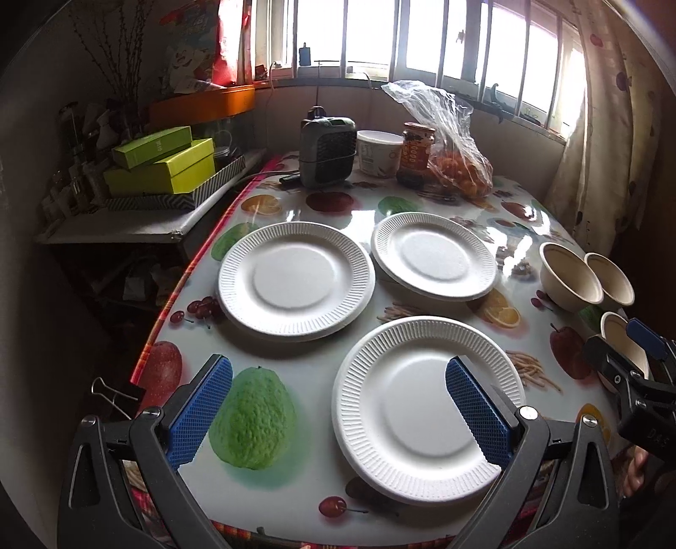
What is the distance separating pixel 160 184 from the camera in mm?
395

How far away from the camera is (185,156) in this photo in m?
0.398

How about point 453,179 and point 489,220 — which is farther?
point 453,179

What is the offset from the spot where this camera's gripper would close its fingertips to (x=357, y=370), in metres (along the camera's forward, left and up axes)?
(0.077, -0.018, -0.037)

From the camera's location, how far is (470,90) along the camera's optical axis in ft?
1.827

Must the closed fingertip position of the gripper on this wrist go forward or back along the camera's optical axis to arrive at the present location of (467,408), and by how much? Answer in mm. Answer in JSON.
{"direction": "back", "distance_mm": 45}

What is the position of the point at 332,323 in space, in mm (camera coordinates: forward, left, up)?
(239, 3, -36)

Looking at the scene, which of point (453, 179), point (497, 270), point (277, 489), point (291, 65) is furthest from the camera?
point (291, 65)

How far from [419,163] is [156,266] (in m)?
0.705

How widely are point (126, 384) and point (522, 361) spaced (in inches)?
16.12

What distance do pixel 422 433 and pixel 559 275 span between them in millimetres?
343

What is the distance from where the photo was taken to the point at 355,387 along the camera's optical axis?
19.7 centimetres

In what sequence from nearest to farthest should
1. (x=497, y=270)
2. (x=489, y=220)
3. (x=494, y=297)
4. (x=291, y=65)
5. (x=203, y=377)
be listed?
1. (x=203, y=377)
2. (x=494, y=297)
3. (x=497, y=270)
4. (x=489, y=220)
5. (x=291, y=65)

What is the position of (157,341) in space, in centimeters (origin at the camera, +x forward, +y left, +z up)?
(22.2, 18.8, -6.1)

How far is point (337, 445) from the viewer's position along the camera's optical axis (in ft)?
0.556

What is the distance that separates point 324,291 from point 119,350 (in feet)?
3.323

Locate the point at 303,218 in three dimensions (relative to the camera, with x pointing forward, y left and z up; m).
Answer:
(0.388, 0.049, 0.101)

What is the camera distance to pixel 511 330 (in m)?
0.246

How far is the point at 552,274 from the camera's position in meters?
0.248

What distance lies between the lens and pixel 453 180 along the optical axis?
485mm

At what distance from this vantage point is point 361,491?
14.2cm

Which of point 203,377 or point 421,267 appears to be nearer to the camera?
point 203,377

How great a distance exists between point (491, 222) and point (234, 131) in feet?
2.152

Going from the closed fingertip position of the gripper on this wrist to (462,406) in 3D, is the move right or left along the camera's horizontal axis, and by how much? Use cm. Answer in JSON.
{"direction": "right", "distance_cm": 5.3}

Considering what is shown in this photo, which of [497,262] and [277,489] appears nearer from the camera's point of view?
[277,489]

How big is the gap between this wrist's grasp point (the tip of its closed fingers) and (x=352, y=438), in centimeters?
8.5

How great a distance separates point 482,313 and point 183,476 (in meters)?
0.335
